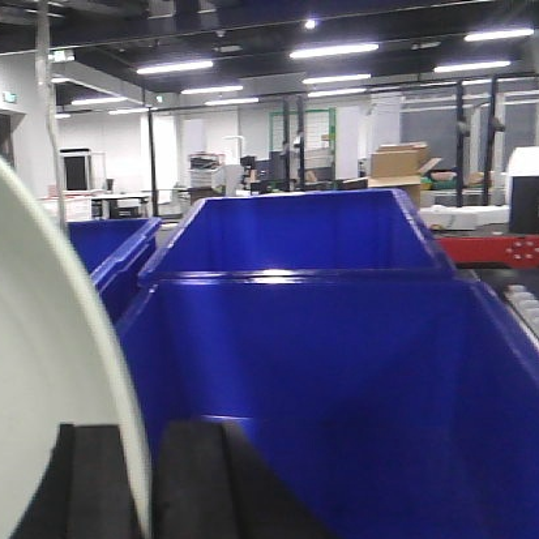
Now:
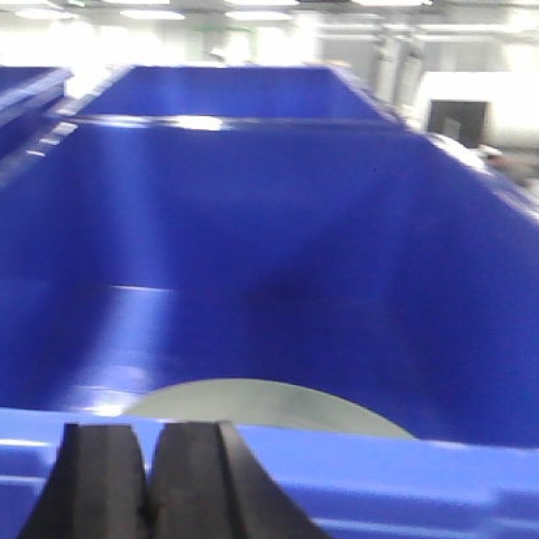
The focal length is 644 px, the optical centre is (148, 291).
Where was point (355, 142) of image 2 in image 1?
[403, 290]
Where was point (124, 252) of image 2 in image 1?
[204, 387]
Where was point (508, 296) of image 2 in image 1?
[530, 455]
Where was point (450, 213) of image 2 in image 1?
[488, 363]
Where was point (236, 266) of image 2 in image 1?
[305, 398]
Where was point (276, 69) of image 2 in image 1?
[339, 195]
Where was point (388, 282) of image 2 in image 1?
[447, 412]
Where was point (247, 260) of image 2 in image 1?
[314, 392]
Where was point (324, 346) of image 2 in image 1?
[386, 478]
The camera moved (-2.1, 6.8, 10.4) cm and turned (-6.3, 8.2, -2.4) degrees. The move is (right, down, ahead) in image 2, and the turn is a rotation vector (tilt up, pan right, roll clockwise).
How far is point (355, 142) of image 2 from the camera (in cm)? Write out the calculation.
In image 1: (403, 290)
Lens distortion: small
Without the rotation = (403, 290) rotated by (6.3, -8.2, 2.4) degrees = (304, 229)
Parallax in y = 229 - 142 = 87 px
Pixels from centre = 229 - 291 = -62 px
Depth = (focal length * move down - pixels from centre * move ahead) / parallax = (644 * 6.8 - (-62) * 10.4) / 87 = (4379.2 - (-644.8)) / 87 = 5024 / 87 = 57.7 cm
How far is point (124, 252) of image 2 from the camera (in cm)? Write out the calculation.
In image 1: (204, 387)
Lens distortion: small
Without the rotation = (204, 387) rotated by (6.3, -8.2, 2.4) degrees = (109, 316)
Parallax in y = 316 - 252 = 64 px
Pixels from centre = 316 - 291 = 25 px
Depth = (focal length * move down - pixels from centre * move ahead) / parallax = (644 * 6.8 - 25 * 10.4) / 64 = (4379.2 - 260) / 64 = 4119.2 / 64 = 64.4 cm
